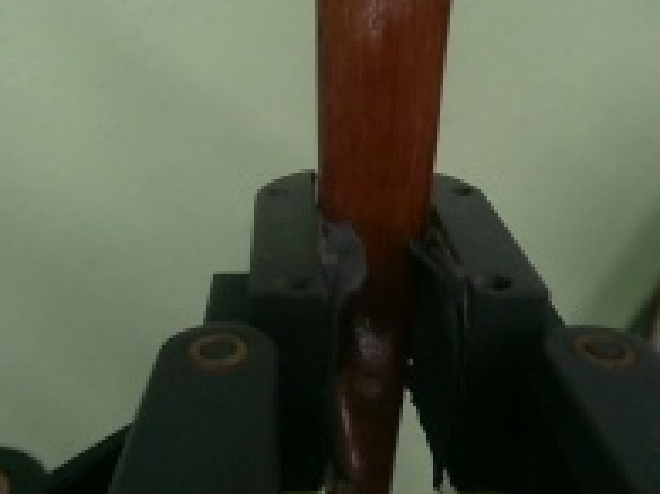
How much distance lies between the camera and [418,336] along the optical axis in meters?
0.090

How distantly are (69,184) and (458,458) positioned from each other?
0.137 meters

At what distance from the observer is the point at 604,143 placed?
18.0cm

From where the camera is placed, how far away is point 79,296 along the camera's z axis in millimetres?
183

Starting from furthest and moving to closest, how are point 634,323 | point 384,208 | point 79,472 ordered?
point 634,323
point 384,208
point 79,472

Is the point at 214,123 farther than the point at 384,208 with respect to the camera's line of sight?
Yes

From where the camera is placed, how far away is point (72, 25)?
7.32 inches

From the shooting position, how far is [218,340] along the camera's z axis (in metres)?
0.072

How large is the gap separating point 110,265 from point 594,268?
11.8cm

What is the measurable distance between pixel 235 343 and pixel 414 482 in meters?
0.119

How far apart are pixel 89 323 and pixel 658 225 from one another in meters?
0.139

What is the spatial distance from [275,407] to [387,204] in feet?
0.097

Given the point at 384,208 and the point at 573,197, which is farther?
the point at 573,197

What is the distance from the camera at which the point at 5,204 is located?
7.27 inches

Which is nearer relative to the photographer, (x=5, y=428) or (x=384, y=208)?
(x=384, y=208)

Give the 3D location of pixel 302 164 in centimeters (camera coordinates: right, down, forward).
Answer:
(-0.7, -2.1, 18.3)

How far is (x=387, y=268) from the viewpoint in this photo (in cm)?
8.8

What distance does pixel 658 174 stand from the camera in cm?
17.8

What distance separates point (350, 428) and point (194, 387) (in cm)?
3.4

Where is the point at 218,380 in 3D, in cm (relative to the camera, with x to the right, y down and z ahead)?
(-1.0, 1.2, 6.7)

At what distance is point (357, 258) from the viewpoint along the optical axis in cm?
8.7

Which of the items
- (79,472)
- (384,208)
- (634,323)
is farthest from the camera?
(634,323)

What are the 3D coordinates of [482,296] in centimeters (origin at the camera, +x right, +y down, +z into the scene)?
(1.5, 0.5, 7.5)
